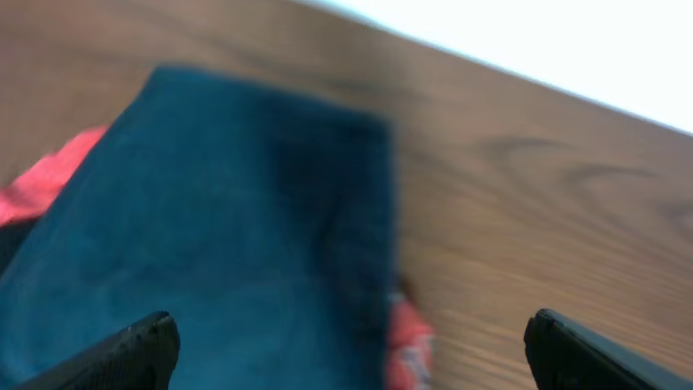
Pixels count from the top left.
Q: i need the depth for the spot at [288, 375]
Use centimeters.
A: About 24 cm.
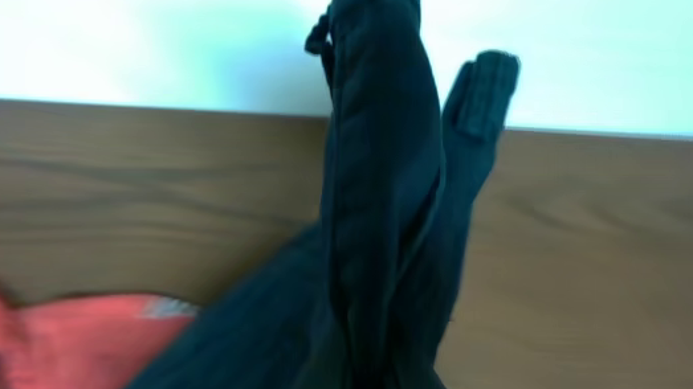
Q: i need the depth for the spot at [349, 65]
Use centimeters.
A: About 13 cm.
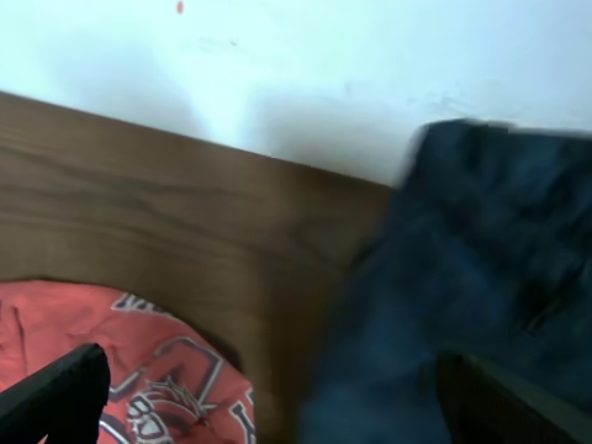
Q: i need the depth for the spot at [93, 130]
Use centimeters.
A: About 46 cm.
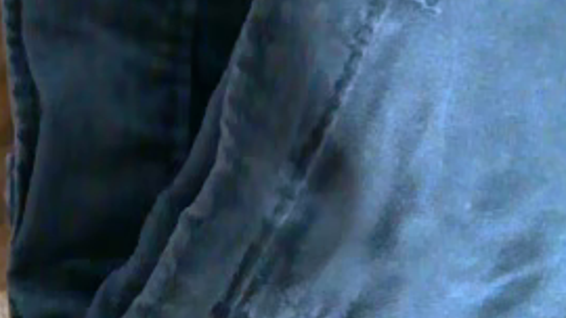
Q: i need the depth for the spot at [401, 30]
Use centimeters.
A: About 12 cm.
